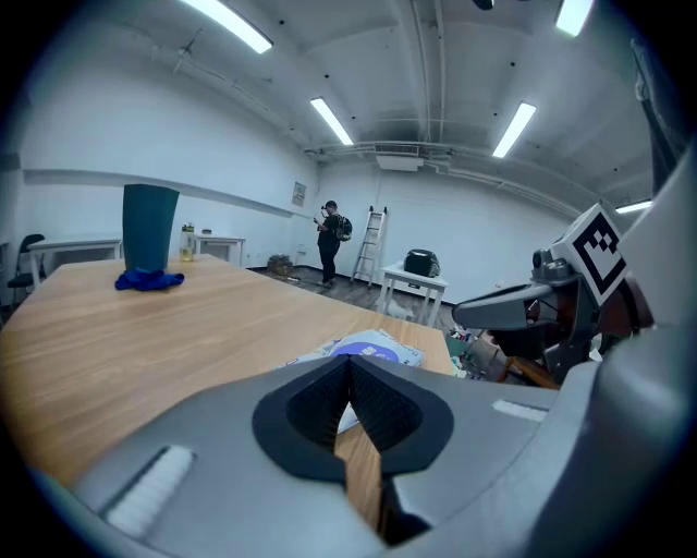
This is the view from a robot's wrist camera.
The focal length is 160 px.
* **viewer distance to point (325, 160):** 3.97 meters
* **sensor-to-point (374, 156) distance:** 3.54 meters
* **sensor-to-point (496, 275) distance:** 2.74 meters
* **3D distance between point (325, 160) and point (334, 290):** 3.55 meters
* **spatial distance point (320, 277) to point (374, 156):** 3.27 meters
* **point (349, 270) depth estimate:** 4.02 meters
